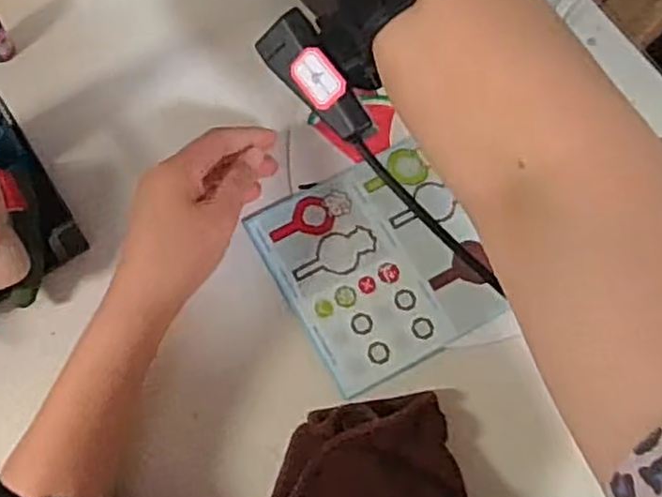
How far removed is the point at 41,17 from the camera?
477 millimetres

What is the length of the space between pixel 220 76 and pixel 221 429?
0.24 m

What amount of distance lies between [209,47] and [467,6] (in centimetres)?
26.2

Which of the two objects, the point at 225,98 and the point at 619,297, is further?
the point at 225,98

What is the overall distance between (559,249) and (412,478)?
170mm

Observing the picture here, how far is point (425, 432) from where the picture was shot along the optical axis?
16.02 inches

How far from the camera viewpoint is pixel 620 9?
0.52 meters

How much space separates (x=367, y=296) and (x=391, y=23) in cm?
18.7

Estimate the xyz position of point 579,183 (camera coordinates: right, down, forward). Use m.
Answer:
(0.085, -0.024, 0.264)

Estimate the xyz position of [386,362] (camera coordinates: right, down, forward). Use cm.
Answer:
(2.9, 6.5, 43.2)

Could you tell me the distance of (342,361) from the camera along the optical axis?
429 millimetres

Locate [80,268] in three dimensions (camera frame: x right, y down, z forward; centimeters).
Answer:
(-16.1, 1.2, 43.2)

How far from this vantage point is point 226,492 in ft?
1.34

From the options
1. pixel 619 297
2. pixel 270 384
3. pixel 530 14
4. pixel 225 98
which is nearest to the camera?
pixel 619 297

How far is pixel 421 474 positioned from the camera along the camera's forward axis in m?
0.39

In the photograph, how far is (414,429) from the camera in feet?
1.33

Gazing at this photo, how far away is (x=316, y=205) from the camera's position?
0.46m

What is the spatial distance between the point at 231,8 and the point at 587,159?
0.32 metres

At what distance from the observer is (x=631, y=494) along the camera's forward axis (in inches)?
9.44

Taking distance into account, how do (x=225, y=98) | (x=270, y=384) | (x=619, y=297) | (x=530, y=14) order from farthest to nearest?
(x=225, y=98) → (x=270, y=384) → (x=530, y=14) → (x=619, y=297)

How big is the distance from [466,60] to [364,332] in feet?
0.67

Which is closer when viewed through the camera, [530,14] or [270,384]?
[530,14]
